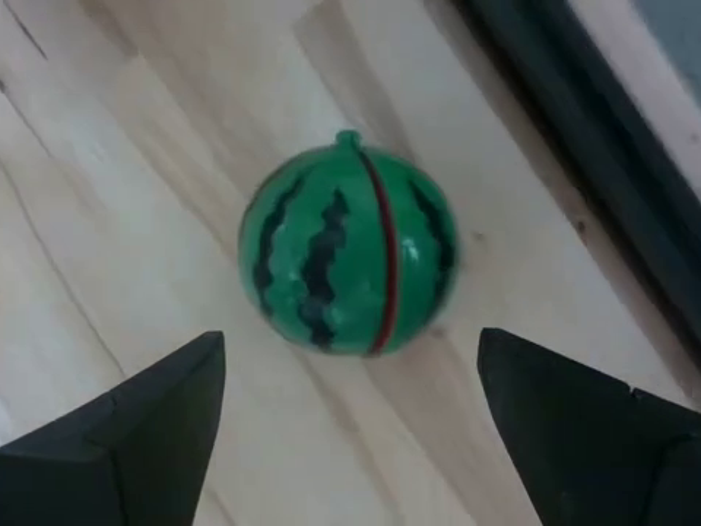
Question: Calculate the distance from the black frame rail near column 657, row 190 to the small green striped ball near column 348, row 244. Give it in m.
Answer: Around 0.103 m.

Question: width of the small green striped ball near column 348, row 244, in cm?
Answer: Around 6.3 cm.

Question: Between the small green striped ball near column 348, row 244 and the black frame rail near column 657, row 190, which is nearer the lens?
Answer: The small green striped ball.

